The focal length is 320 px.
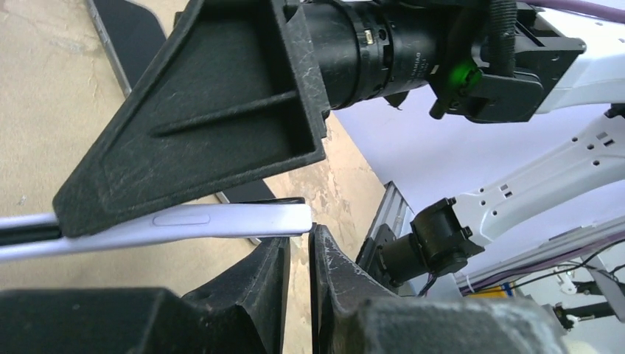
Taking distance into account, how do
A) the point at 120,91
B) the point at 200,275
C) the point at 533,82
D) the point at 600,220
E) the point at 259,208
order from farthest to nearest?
the point at 600,220, the point at 120,91, the point at 200,275, the point at 533,82, the point at 259,208

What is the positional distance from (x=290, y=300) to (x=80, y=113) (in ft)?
0.809

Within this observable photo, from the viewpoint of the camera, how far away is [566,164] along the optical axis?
0.341 m

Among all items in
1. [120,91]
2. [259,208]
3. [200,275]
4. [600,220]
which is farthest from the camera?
[600,220]

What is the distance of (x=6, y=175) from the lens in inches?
7.43

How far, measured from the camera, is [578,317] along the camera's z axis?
1.116 meters

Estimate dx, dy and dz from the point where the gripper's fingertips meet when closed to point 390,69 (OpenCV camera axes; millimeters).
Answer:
(48, -86, 27)

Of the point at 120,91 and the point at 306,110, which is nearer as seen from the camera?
the point at 306,110

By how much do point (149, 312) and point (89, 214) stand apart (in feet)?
0.246

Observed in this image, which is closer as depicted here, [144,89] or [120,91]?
[144,89]

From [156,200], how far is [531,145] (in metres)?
0.713

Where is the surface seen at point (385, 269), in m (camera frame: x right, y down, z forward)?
(0.101, 0.133, 0.471)

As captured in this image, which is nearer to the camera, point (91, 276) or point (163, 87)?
point (163, 87)

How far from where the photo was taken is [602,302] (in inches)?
42.84

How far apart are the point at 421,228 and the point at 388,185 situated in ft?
1.056

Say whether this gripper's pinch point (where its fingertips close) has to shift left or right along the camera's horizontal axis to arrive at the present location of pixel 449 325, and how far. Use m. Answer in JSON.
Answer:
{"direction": "right", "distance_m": 0.021}

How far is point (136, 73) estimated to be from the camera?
0.298 m

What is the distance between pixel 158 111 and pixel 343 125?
0.655 meters

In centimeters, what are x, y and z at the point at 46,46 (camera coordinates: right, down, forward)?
(-21.7, -10.7, 25.1)

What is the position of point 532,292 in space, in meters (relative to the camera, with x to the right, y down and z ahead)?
(0.833, 0.434, 1.212)

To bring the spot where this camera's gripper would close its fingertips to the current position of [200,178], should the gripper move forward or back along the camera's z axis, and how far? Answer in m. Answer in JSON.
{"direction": "back", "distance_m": 0.046}

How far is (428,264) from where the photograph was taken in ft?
1.430

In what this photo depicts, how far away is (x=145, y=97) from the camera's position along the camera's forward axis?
10.0cm

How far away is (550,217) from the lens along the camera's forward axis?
650mm

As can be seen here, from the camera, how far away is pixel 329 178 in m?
0.526

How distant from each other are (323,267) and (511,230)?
73.7 centimetres

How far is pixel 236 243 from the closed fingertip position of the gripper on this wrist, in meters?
0.171
